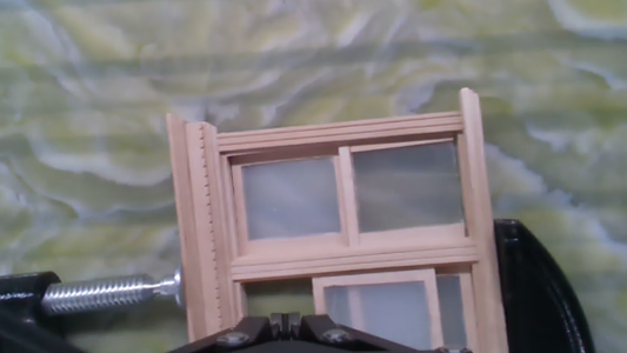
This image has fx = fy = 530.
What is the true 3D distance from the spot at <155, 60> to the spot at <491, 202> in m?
The vector from the spot at <155, 60> to the spot at <491, 202> has a length of 0.187 meters.

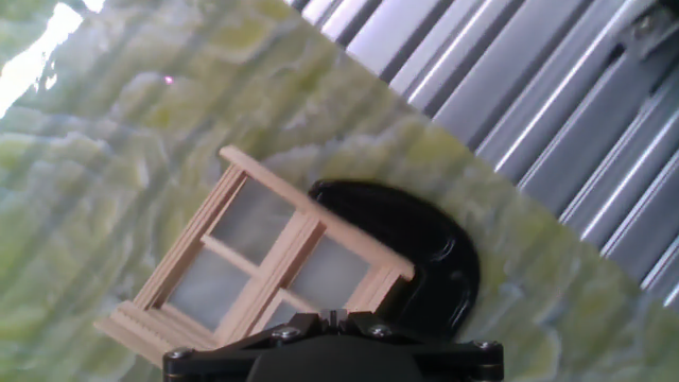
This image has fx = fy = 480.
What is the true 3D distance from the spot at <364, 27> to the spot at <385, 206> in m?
The vector from the spot at <364, 27> to the spot at <385, 206> has a length of 0.127 meters.

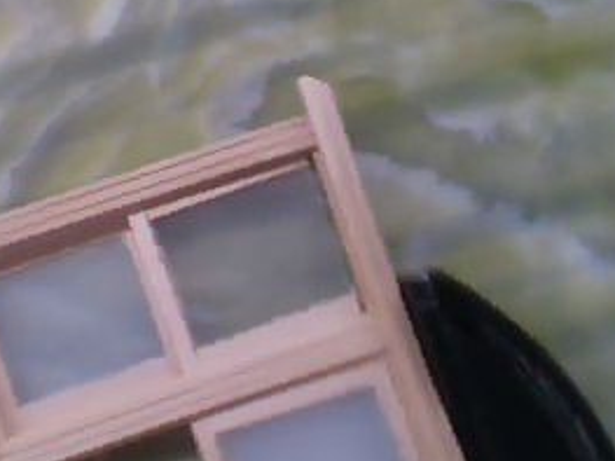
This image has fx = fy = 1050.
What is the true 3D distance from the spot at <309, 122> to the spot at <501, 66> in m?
The vector from the spot at <309, 122> to the spot at <501, 66> has a length of 0.064 meters.

